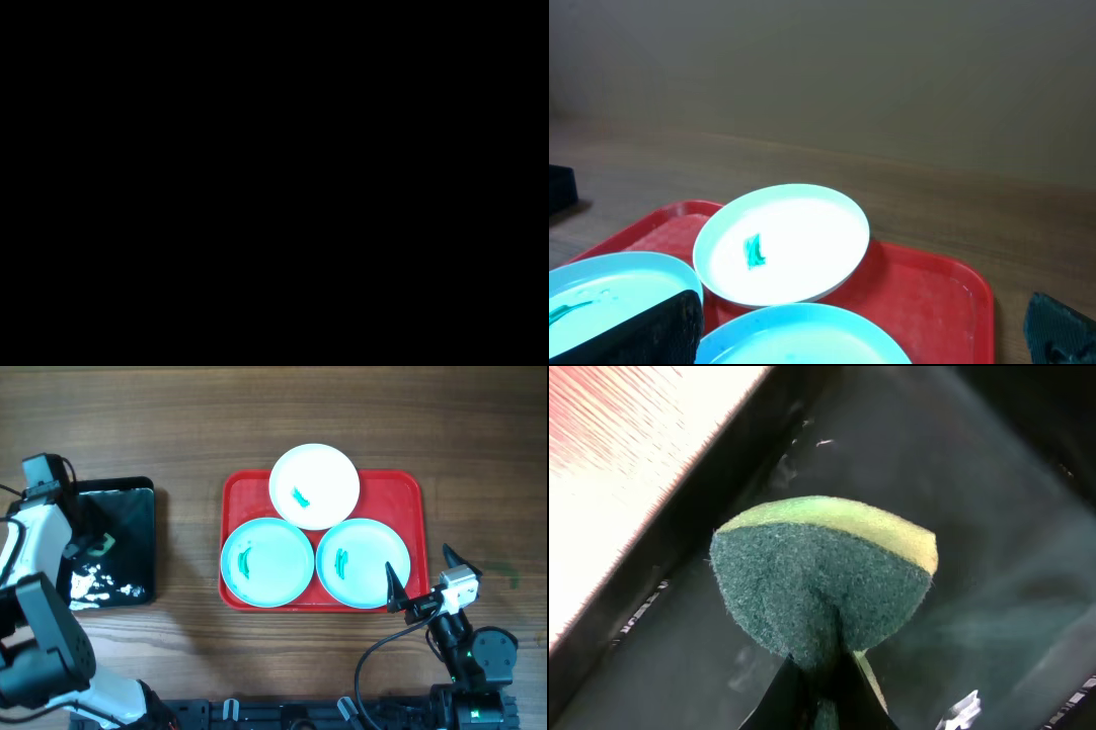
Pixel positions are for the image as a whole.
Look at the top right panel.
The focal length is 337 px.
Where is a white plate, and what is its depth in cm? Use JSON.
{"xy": [783, 244], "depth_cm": 38.6}
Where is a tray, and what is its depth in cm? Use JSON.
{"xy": [935, 295], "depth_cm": 33.5}
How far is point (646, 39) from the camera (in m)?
0.68
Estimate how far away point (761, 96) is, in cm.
65.9
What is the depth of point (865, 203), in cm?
49.2
